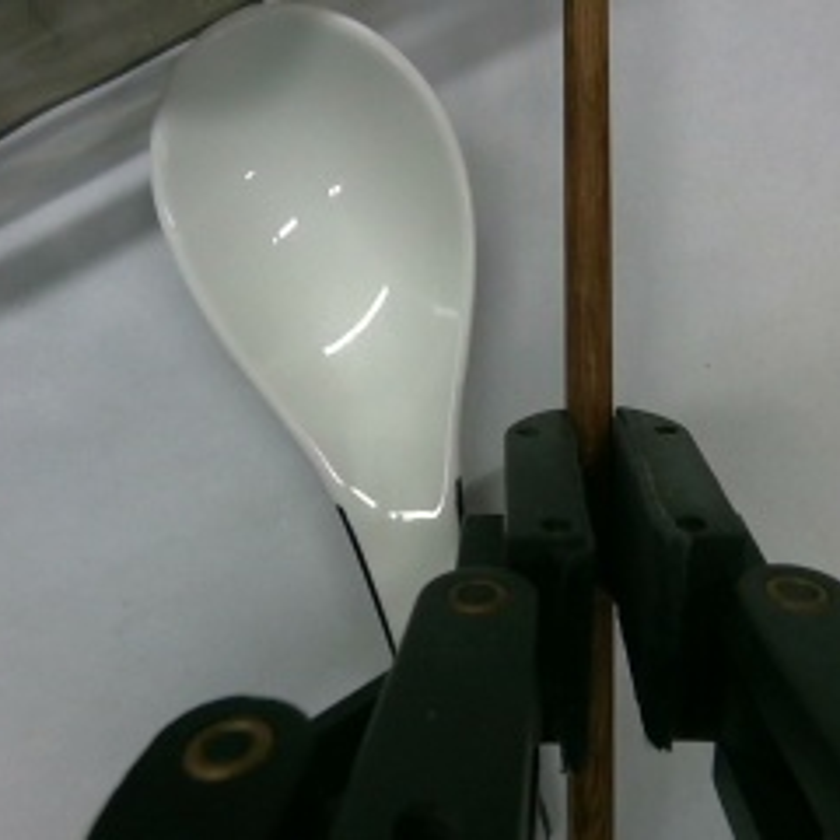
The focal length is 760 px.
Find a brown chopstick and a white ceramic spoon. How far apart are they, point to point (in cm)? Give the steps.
Brown chopstick: at (586, 194), depth ~ 9.2 cm
White ceramic spoon: at (320, 264), depth ~ 11.1 cm
Offset across the image ~ 3.8 cm
Depth offset = 11.1 - 9.2 = 1.9 cm
Distance = sqrt(offset across the image**2 + depth offset**2) = sqrt(3.8**2 + 1.9**2) = 4.2 cm
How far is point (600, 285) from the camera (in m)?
0.093
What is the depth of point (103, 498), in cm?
12.3
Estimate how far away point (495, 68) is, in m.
0.123
